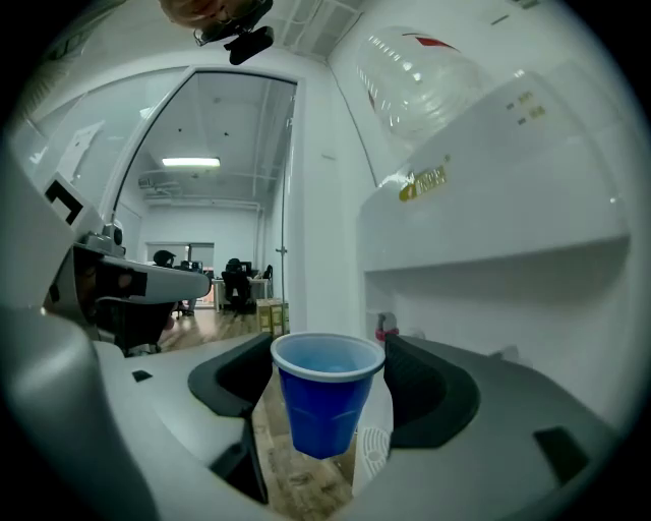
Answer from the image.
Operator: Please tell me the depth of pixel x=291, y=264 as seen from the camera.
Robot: 0.653 metres, roughly.
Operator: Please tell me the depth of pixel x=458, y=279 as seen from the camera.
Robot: 0.280 metres, roughly.
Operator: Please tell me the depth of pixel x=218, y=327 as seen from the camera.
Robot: 2.089 metres, roughly.
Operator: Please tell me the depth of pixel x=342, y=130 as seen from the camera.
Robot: 0.753 metres, roughly.
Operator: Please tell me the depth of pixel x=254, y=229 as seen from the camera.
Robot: 4.023 metres, roughly.
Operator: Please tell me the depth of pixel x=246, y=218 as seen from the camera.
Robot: 3.950 metres, roughly.
